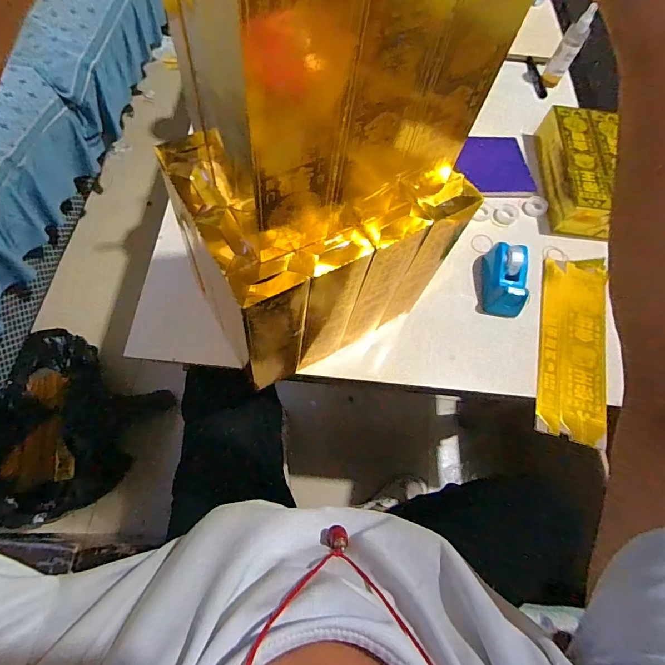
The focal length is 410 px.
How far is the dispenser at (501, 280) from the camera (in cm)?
64.9
